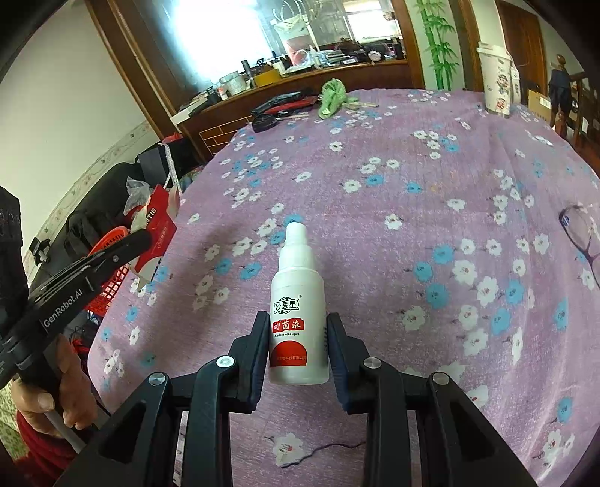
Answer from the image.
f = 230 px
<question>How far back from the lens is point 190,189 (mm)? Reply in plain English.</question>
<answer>The scene depth at point 190,189 is 443 mm.</answer>
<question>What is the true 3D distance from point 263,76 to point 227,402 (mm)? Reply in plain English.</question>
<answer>The estimated distance from point 227,402 to point 263,76 is 987 mm.</answer>
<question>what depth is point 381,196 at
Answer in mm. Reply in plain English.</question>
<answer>Point 381,196 lies at roughly 247 mm from the camera.</answer>
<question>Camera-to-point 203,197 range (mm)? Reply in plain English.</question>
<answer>The distance from the camera to point 203,197 is 392 mm.</answer>
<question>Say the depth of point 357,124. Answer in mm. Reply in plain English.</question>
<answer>Point 357,124 sits 394 mm from the camera.</answer>
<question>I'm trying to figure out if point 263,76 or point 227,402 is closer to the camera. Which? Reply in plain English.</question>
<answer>When point 263,76 and point 227,402 are compared by distance to the camera, the closer is point 227,402.</answer>
